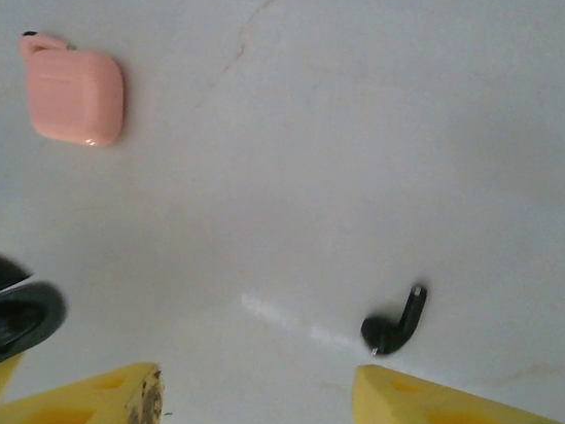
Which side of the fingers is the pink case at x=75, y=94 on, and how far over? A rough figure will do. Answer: left 0.09 m
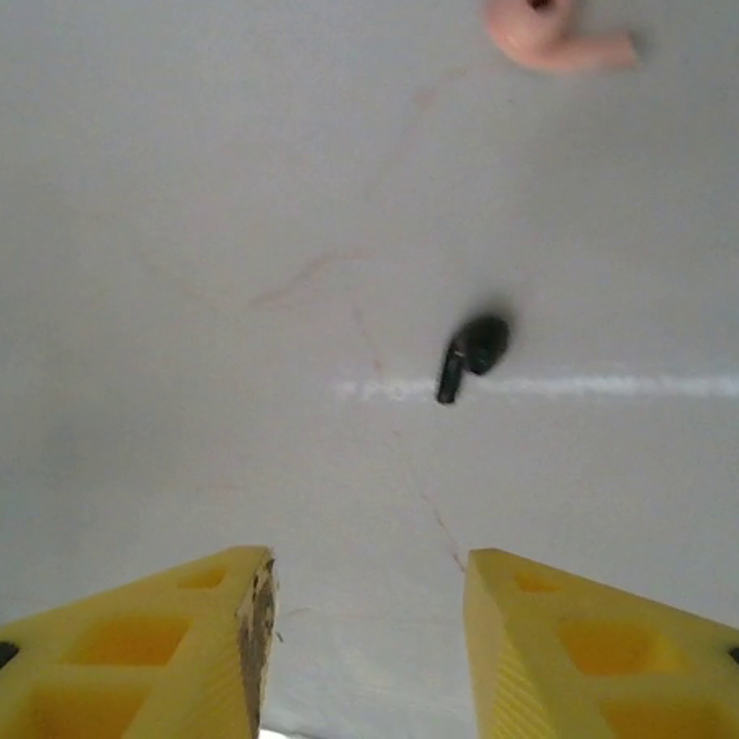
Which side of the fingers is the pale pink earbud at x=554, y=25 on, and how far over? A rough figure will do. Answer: right 0.03 m
